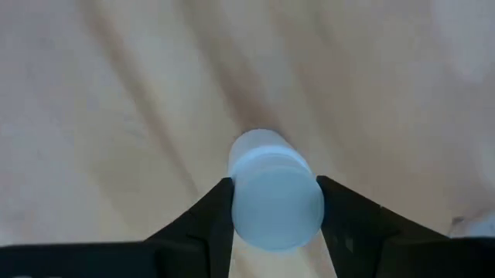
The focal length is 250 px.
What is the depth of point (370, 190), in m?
0.17
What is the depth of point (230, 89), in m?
0.15
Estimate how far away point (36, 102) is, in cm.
14.2
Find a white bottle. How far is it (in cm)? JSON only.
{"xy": [274, 189], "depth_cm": 8.9}
